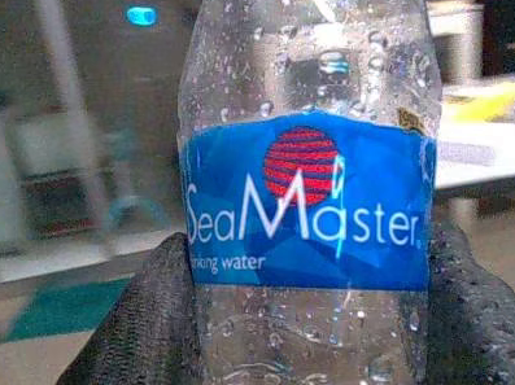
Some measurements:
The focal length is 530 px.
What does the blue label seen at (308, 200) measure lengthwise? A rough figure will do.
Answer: 4cm.
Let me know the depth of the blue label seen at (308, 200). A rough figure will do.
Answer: 8cm.
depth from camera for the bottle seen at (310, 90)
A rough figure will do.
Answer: 8cm.
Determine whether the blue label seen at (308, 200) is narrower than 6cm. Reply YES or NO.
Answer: YES.
